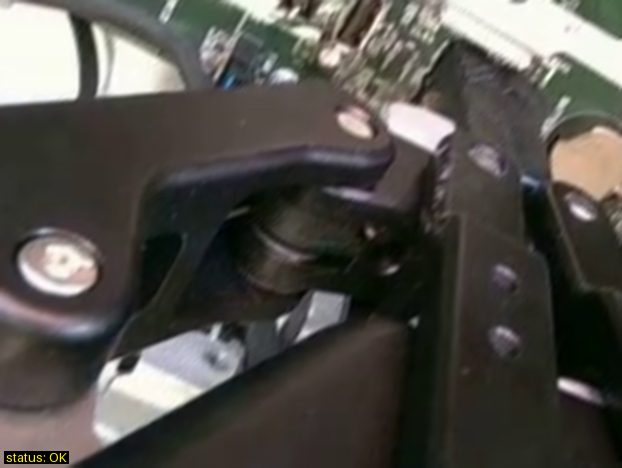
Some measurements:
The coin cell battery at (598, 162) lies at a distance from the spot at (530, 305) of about 119 millimetres.
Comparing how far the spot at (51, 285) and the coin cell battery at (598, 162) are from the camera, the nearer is the spot at (51, 285).
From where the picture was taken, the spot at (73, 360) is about 70 millimetres away.
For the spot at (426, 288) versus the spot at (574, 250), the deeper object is the spot at (574, 250).
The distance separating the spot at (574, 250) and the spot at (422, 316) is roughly 38 millimetres.
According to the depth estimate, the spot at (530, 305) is 91 millimetres from the camera.
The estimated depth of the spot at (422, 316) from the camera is 88 millimetres.
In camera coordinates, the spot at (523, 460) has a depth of 70 millimetres.
